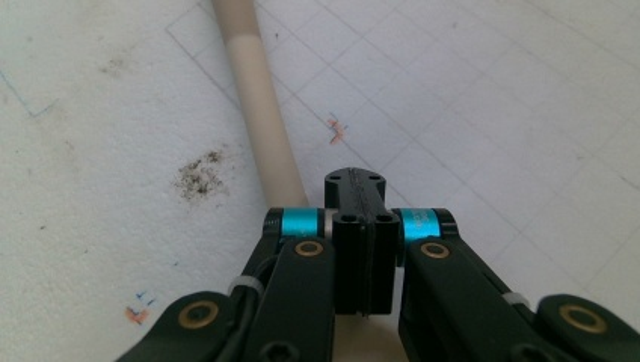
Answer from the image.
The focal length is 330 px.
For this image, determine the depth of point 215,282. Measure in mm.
Maybe 118 mm.
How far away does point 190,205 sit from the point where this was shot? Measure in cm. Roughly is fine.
It's 13 cm away.
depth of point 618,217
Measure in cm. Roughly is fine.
About 11 cm.
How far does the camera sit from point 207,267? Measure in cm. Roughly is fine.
Somewhere near 12 cm.
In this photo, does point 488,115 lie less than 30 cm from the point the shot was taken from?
Yes.
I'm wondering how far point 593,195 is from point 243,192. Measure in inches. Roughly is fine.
5 in or so.
